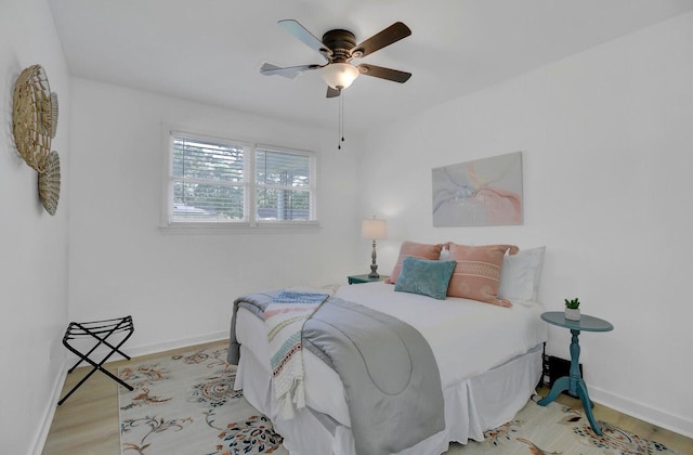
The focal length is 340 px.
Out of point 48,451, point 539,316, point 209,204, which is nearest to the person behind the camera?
point 48,451

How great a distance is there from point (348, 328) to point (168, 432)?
1384 mm

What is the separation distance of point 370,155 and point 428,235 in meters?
1.54

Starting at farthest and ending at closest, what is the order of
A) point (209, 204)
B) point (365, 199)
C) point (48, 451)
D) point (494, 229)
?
point (365, 199) > point (209, 204) > point (494, 229) > point (48, 451)

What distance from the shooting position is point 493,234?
10.6ft

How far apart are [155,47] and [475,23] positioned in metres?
2.35

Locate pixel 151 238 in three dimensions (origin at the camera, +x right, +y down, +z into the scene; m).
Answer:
(-2.00, 0.12, 3.46)

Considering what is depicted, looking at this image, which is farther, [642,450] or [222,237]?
[222,237]

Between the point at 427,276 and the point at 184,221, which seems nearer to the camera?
the point at 427,276

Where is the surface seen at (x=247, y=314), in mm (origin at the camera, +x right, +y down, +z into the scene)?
(-729, 641, 2492)

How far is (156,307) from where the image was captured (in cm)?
347

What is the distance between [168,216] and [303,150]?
1.84 m

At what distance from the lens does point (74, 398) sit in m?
2.50

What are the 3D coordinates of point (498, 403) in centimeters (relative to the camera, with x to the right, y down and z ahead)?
(99, 114, 220)

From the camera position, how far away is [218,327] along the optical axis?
382cm

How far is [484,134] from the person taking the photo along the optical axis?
3312mm

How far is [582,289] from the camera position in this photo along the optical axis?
8.53 feet

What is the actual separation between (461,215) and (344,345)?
7.61 feet

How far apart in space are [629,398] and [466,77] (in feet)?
9.16

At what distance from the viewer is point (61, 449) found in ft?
6.38

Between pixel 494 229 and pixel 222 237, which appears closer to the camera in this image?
pixel 494 229

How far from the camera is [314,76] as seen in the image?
10.2ft

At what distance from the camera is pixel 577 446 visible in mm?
1955
